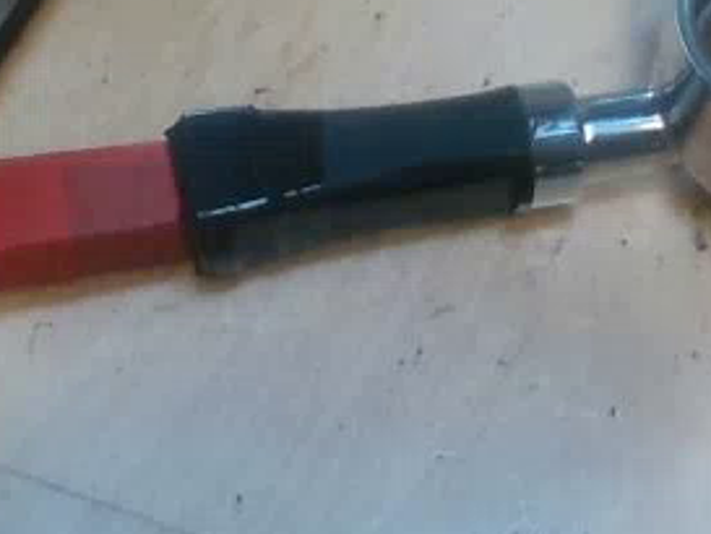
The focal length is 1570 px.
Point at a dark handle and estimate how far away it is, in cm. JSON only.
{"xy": [274, 181], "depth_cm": 30.3}
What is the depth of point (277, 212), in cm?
30.4
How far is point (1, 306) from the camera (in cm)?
31.9
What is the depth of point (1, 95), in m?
0.344
